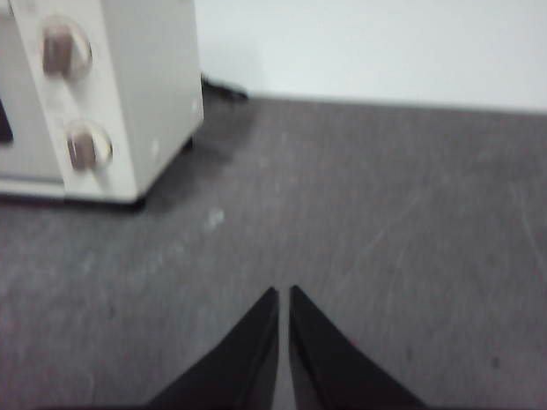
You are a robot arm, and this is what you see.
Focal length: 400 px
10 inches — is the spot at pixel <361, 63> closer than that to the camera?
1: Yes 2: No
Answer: 2
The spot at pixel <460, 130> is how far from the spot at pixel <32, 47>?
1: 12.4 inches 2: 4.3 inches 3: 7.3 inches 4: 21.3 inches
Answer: 4
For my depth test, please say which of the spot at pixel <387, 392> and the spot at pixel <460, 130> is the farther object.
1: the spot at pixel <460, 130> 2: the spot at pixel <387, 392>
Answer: 1
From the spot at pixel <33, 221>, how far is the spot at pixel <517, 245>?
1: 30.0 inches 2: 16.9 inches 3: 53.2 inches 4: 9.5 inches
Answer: 2
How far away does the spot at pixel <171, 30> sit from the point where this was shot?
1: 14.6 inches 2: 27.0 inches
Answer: 1
